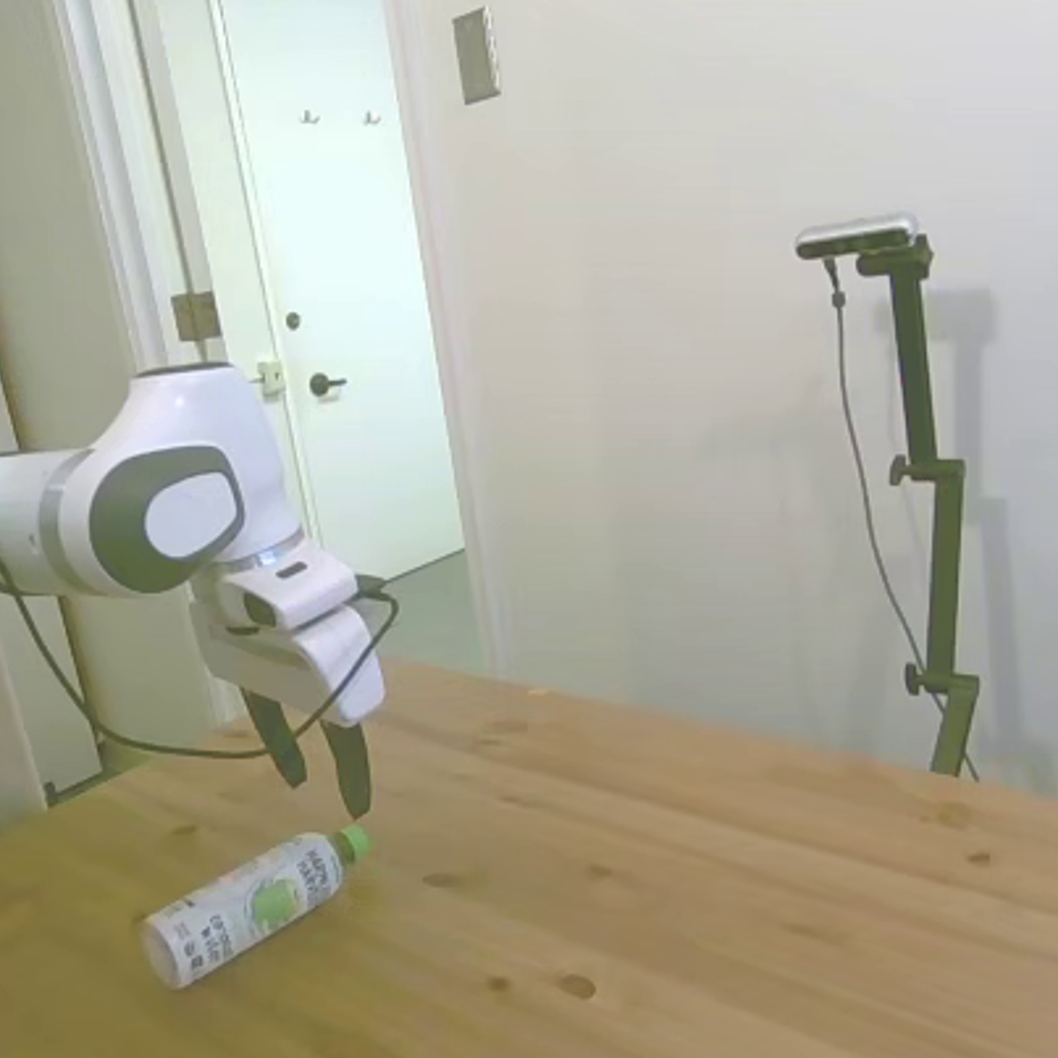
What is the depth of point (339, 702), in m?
0.686
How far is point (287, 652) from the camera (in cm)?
72.1
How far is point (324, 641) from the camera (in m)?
0.680
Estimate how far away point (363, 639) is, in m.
0.698
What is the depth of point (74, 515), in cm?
59.5
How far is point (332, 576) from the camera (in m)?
0.695
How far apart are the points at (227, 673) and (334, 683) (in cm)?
16.0
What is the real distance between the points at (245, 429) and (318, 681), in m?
0.175
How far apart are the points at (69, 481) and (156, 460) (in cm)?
5.0
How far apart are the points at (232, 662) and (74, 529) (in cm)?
21.9
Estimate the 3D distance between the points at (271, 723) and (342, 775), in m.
0.095
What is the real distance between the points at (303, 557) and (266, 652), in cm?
8.2
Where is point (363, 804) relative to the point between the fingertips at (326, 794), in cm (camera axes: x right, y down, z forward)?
3.4, -0.1, -3.5
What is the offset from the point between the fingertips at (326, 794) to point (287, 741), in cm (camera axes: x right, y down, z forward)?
-3.4, -3.8, 1.6
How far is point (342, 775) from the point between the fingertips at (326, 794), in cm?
6.7
